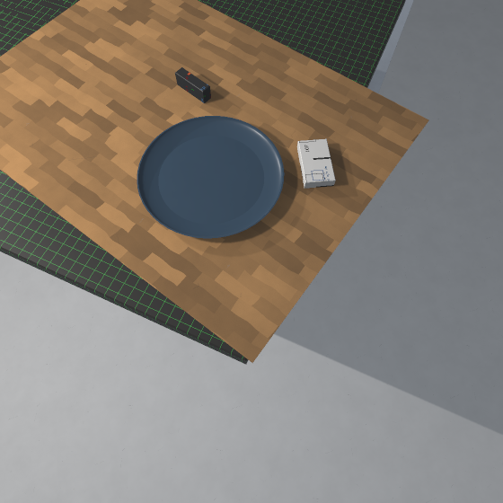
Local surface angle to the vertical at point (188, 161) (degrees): 90
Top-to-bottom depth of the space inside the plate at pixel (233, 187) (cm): 1.1
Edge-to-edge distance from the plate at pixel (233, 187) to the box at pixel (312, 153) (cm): 2.6
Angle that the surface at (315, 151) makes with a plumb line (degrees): 90
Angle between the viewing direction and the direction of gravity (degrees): 24
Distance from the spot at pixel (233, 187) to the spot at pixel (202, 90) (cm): 16.2
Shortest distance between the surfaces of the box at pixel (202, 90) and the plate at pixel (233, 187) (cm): 3.7
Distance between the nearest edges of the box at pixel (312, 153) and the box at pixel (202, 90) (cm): 15.6
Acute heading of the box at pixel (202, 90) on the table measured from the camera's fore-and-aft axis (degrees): 50
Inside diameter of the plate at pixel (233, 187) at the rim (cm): 19.3
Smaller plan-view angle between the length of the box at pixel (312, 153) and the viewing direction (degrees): 6
